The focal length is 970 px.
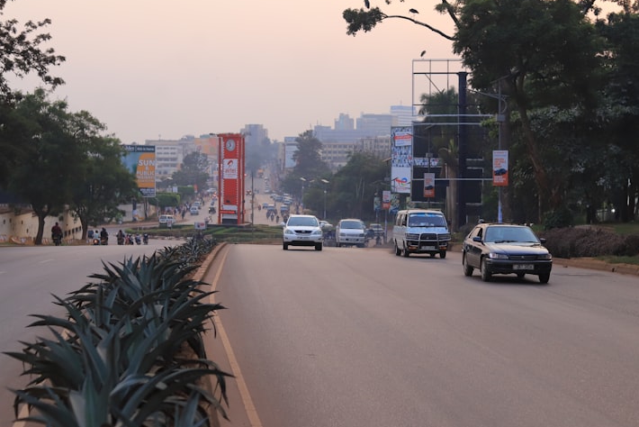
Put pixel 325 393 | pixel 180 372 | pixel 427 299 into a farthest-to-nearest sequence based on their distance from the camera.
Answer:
pixel 427 299 > pixel 325 393 > pixel 180 372

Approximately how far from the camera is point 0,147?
165 feet

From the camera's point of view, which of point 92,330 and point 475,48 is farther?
point 475,48

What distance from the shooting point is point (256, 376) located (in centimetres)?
1056

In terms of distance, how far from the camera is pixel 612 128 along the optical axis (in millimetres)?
54430

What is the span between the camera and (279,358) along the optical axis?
38.6 ft

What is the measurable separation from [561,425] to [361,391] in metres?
2.28

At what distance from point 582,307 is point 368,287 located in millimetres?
5790

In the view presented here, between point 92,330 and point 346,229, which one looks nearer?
point 92,330

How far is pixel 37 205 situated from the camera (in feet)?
260

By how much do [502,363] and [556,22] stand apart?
3798 cm

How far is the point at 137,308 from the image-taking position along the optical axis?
917cm

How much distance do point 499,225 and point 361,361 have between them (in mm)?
15650

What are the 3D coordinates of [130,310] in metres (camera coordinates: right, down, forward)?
(-1.54, 0.79, 7.93)

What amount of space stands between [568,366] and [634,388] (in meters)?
1.46

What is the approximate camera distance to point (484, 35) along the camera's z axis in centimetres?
4542

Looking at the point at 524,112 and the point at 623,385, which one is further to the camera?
the point at 524,112

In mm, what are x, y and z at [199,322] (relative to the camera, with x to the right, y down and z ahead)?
(-1035, 935, 8394)

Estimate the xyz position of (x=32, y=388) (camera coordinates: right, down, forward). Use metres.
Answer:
(-1.80, 1.10, 6.14)

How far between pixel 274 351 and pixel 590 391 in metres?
4.34

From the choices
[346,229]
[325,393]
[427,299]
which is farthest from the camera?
[346,229]

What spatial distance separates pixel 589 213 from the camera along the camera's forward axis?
58678 millimetres

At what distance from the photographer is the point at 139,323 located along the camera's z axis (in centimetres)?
718
